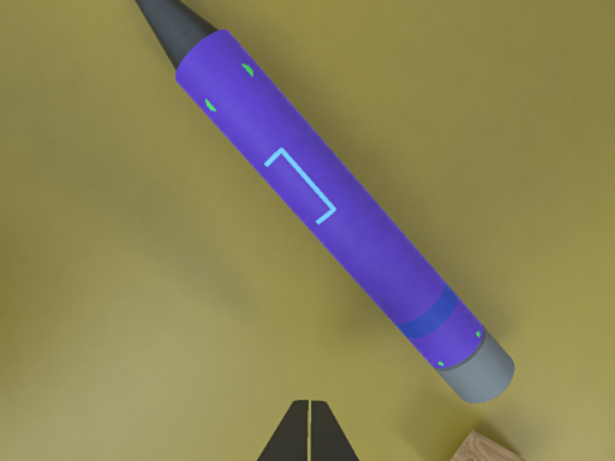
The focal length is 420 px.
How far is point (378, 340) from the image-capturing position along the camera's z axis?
0.114 m

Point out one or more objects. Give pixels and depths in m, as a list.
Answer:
- marker [329, 199]: 0.091 m

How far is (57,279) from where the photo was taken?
0.111 m

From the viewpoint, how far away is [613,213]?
4.24 inches

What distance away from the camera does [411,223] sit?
0.356ft

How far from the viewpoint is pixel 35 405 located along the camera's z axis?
11.7 cm

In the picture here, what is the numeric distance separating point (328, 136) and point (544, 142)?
0.178 feet

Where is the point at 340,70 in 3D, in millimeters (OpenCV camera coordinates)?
(8, -39, 103)

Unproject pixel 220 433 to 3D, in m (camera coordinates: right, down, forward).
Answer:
(-0.025, 0.058, 0.118)

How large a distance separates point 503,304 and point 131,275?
0.100 metres

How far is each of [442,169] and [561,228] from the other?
3.5 cm

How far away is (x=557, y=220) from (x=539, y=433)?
0.200ft

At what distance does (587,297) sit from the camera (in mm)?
111

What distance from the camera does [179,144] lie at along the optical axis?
0.106 metres

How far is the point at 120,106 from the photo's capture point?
104 mm
